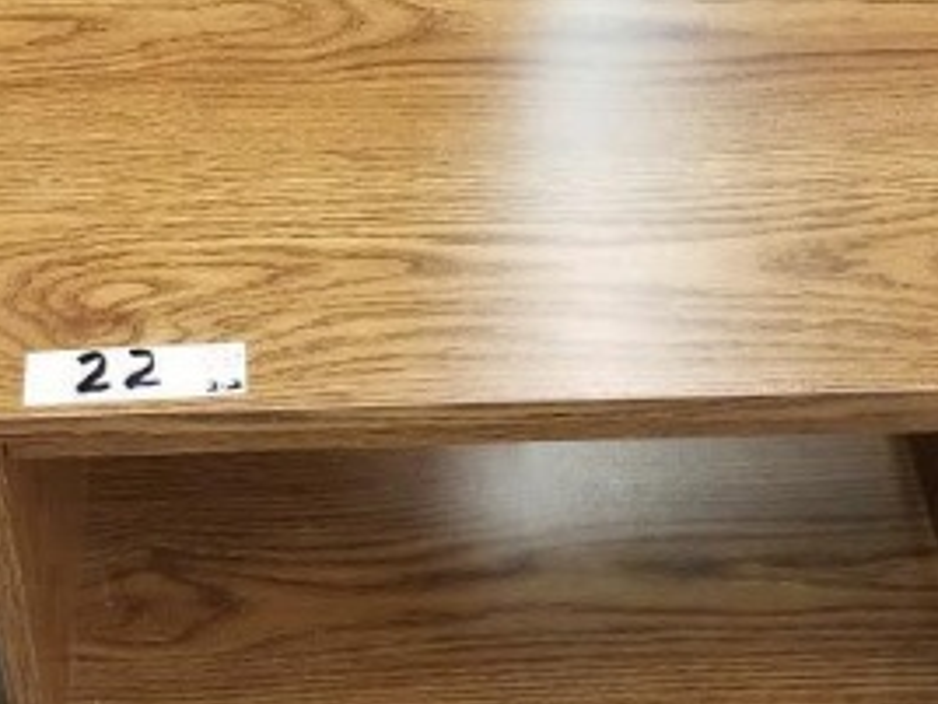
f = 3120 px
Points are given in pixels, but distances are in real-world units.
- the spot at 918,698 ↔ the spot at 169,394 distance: 0.5 m
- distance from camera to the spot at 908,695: 1.6 m
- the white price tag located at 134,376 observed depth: 1.3 m
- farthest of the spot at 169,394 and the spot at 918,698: the spot at 918,698
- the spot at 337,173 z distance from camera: 1.4 m
